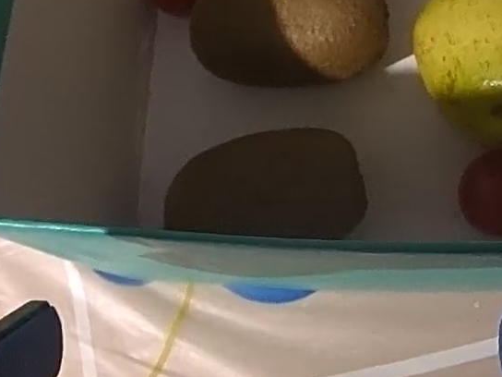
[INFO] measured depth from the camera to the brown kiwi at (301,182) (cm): 21.1
